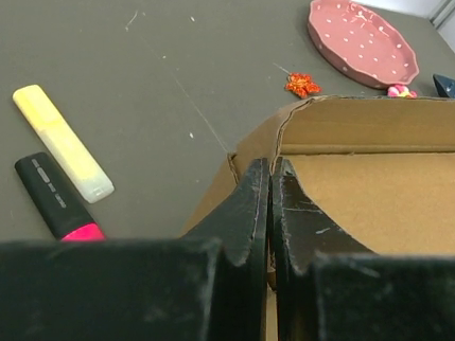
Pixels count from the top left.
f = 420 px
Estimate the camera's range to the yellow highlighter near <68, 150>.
around 32.4 cm
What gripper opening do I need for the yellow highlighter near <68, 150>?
around 2.2 cm
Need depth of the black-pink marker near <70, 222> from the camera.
around 28.7 cm
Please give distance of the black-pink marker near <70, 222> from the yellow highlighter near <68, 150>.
around 6.3 cm
